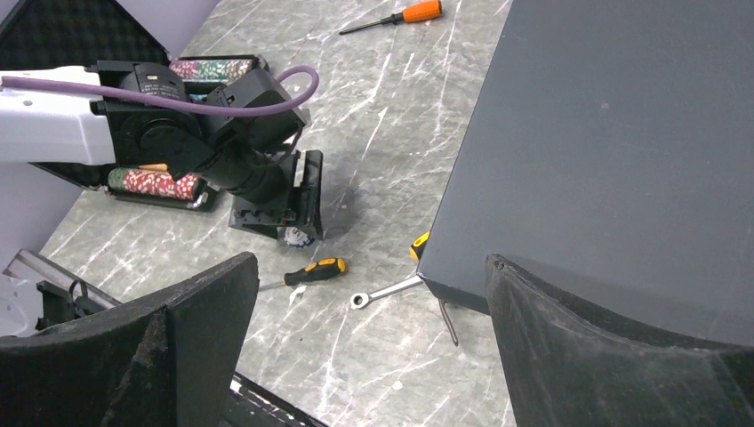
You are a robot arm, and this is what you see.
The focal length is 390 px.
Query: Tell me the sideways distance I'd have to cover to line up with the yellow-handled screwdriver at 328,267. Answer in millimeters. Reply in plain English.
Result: Roughly 66 mm left for the yellow-handled screwdriver at 328,267.
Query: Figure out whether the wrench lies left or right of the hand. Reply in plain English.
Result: Left!
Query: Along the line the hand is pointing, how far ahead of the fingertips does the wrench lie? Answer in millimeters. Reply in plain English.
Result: Approximately 149 mm.
